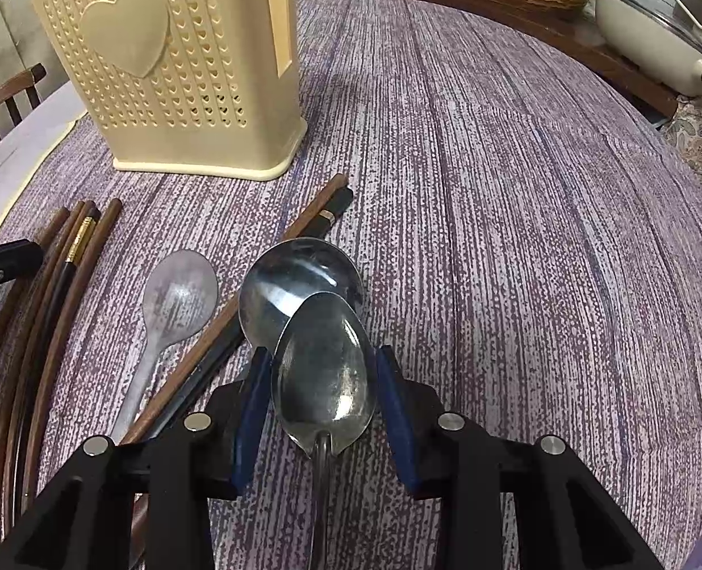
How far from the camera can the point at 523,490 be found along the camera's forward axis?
6.4 cm

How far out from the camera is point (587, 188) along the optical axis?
186mm

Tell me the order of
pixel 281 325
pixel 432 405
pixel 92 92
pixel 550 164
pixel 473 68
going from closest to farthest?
1. pixel 432 405
2. pixel 281 325
3. pixel 92 92
4. pixel 550 164
5. pixel 473 68

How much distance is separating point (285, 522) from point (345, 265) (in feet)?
0.314

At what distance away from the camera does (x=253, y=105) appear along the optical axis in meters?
0.142

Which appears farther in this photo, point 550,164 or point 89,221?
point 550,164

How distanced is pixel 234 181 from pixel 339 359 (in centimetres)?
12.5

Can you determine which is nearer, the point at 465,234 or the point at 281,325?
the point at 281,325

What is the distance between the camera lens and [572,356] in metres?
0.130

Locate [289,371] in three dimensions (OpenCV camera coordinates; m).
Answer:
(-0.019, 0.028, 0.108)

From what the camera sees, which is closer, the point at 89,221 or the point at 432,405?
the point at 432,405

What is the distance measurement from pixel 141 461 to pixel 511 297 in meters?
0.150

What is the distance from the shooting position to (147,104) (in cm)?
14.5

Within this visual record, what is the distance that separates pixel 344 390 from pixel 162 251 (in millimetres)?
116

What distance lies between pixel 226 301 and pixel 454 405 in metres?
0.102

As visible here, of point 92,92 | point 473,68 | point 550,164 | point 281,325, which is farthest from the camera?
point 473,68

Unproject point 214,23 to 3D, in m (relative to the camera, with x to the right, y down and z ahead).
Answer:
(-0.052, -0.104, 0.103)

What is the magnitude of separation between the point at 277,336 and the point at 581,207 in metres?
0.189

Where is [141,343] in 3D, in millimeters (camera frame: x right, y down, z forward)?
(-91, 27, 132)

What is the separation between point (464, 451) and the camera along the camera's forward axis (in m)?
0.067

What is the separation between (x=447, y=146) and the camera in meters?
0.199

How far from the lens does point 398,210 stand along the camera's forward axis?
171mm

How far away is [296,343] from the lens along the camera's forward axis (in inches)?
4.31
